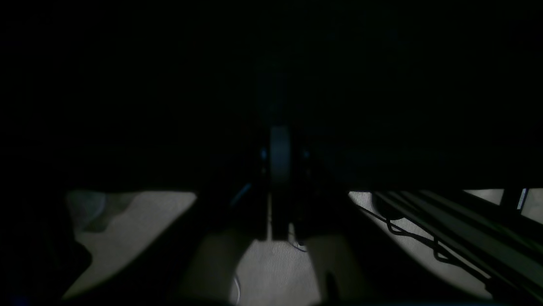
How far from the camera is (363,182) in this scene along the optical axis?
0.477 ft

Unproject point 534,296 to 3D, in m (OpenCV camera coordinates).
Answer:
(0.261, 0.142, 0.250)

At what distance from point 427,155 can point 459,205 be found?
0.817ft

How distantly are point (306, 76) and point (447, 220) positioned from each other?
329mm

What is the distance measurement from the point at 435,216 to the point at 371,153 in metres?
0.29

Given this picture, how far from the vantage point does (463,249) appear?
1.053 feet

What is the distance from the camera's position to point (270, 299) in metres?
1.05

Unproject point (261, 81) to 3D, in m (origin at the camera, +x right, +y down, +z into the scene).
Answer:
(-0.004, -0.033, 0.124)

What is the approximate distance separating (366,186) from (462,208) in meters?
0.27

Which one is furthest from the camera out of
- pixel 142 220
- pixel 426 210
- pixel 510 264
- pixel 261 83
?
pixel 142 220

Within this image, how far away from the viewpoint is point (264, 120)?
13.1 cm

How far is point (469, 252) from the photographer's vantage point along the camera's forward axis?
12.37 inches

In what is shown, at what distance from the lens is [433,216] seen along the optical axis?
0.36m

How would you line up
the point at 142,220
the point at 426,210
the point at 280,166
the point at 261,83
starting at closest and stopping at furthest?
1. the point at 280,166
2. the point at 261,83
3. the point at 426,210
4. the point at 142,220

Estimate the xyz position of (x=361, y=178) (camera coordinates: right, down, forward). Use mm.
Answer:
(49, 14, 144)

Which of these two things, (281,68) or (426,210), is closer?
(281,68)

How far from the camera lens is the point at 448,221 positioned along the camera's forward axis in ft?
1.12

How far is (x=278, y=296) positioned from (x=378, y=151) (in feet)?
3.55

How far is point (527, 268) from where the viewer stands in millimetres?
258

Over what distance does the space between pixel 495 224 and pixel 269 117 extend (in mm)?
315

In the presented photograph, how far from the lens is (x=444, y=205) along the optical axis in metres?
0.35
